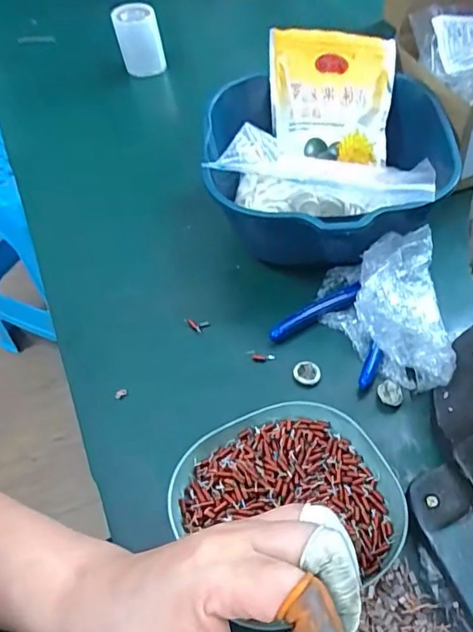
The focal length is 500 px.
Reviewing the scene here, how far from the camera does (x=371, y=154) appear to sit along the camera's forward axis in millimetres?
509

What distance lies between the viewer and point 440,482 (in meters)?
0.286

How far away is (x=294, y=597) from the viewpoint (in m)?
0.161

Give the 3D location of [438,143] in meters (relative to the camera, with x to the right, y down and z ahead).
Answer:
(0.176, -0.139, 0.453)

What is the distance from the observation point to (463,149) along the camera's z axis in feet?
1.520

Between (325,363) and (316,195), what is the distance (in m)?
0.139

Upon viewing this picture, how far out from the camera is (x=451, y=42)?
19.61 inches

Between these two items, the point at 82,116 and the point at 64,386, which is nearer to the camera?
the point at 82,116

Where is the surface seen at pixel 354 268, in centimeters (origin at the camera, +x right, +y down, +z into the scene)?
(10.2, -3.5, 43.3)

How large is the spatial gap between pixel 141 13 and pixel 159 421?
19.56 inches

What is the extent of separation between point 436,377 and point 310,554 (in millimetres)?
197

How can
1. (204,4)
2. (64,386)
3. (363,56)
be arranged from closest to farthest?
(363,56) < (204,4) < (64,386)

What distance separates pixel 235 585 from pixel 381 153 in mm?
447

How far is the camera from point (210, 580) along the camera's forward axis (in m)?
0.173

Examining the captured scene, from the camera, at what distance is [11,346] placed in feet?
4.768

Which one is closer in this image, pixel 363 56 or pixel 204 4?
pixel 363 56

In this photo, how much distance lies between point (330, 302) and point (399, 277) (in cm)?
5.8

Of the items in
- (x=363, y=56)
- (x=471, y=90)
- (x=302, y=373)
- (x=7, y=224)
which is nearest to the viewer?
(x=302, y=373)

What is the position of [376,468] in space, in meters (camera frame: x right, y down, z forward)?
(0.091, 0.099, 0.304)

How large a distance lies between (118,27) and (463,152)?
16.94 inches

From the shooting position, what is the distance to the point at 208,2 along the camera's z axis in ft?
3.040

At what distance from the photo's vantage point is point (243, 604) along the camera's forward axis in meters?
0.166
